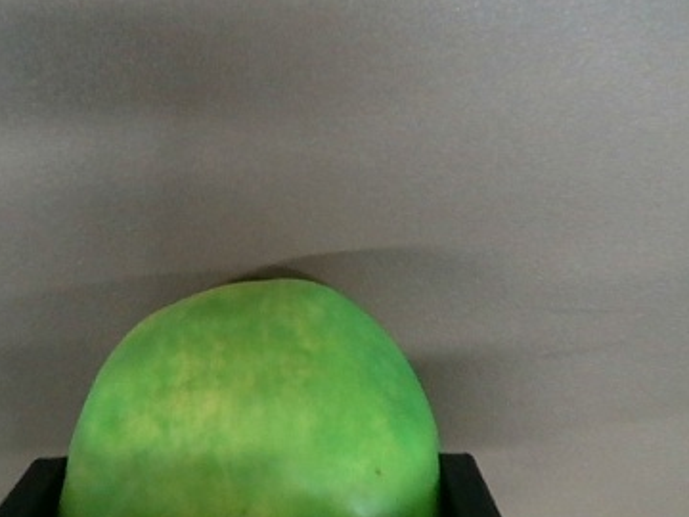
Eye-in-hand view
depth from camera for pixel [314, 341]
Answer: 5.5 in
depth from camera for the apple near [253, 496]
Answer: 4.8 in
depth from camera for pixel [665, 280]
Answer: 7.1 in
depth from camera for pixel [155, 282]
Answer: 6.8 in
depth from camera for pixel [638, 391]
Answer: 7.5 in
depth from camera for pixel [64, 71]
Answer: 6.1 in
